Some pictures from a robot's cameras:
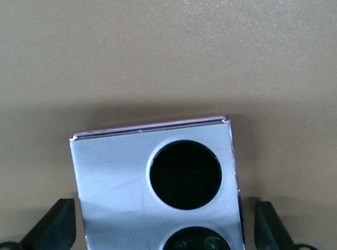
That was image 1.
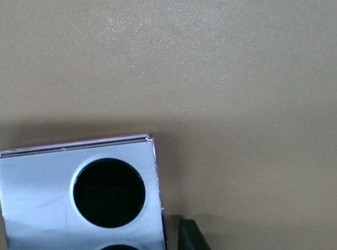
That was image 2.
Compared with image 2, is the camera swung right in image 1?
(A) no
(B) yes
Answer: A
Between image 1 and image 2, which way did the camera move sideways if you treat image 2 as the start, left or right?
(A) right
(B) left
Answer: B
